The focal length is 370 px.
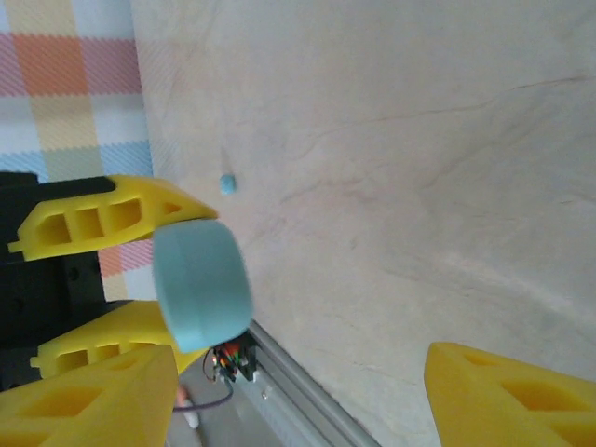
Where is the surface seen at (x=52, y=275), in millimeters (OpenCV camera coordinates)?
(-104, 22, 157)

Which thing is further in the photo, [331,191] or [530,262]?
[331,191]

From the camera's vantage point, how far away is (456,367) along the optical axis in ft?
0.248

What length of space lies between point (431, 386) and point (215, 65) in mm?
377

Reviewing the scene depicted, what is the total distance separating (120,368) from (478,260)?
17.6cm

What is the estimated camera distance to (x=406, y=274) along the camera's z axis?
9.21 inches

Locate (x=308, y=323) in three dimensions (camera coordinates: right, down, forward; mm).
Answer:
(14, 93, 345)

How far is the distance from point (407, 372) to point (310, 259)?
0.117 m

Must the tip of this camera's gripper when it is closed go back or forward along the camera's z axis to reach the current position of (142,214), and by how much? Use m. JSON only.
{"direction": "forward", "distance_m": 0.037}

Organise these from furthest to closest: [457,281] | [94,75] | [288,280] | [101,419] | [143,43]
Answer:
[94,75], [143,43], [288,280], [457,281], [101,419]

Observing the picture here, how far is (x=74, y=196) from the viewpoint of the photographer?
124 millimetres

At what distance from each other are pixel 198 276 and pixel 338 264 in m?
0.195

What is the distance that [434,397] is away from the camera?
88 mm

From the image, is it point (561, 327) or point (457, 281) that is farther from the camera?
point (457, 281)

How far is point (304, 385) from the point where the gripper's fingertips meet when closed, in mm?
315

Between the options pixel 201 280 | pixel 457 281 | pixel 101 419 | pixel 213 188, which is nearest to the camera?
pixel 101 419

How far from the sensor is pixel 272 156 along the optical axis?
33.1 centimetres

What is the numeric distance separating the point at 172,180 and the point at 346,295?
0.401 m

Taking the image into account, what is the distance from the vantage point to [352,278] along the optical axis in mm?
279

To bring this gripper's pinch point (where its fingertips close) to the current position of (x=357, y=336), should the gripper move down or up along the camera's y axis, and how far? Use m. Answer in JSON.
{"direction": "down", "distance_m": 0.053}

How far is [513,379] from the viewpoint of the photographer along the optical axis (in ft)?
0.228

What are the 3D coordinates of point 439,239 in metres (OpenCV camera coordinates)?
(0.083, 0.009, 0.209)

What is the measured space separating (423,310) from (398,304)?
0.064 feet

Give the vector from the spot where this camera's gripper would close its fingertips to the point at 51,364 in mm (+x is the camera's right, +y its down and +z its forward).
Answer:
(-84, 13, 31)

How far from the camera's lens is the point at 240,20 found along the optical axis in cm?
32.4

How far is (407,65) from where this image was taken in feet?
0.655

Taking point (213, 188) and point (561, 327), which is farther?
point (213, 188)
